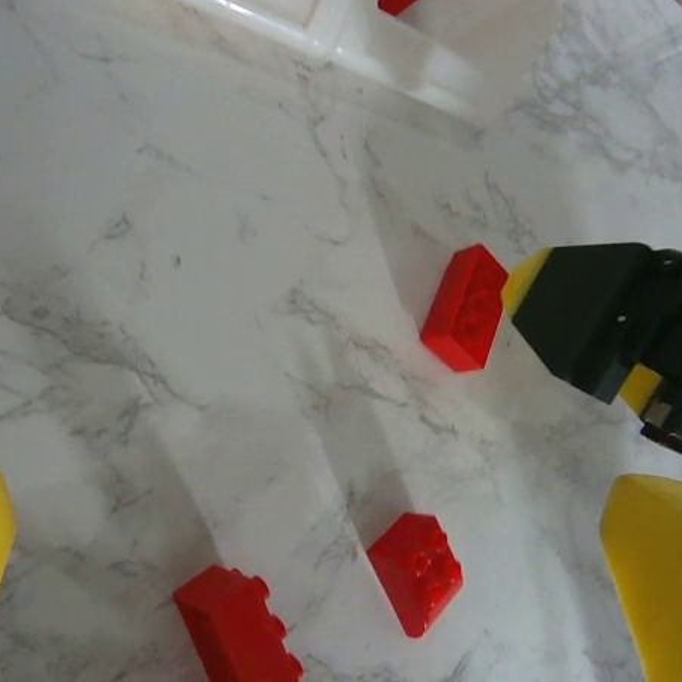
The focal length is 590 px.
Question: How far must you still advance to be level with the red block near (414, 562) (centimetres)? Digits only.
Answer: 10.3

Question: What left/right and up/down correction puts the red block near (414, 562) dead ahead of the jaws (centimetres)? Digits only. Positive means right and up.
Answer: [4.7, -14.6]

